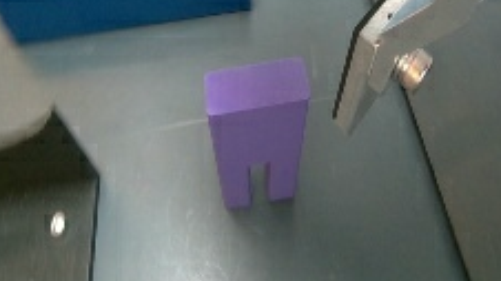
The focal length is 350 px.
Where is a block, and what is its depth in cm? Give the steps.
Position in the image: (256, 113)
Edge pixels: (214, 142), (304, 125)
Apparent size = sqrt((304 - 214)**2 + (142 - 125)**2) = 92 px
Real size ~ 4.9 cm
Distance = focal length * real size / apparent size = 350 * 4.9 / 92 = 18.6 cm
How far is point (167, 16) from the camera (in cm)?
32.9
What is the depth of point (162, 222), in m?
0.250
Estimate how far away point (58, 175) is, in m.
0.246
